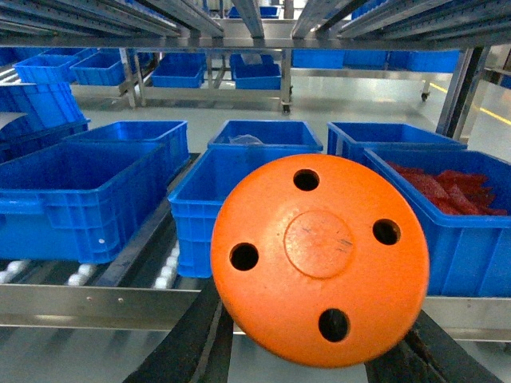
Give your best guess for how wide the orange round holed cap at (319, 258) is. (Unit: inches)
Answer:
1.8 inches.
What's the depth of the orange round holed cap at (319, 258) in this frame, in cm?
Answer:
6.5 centimeters.
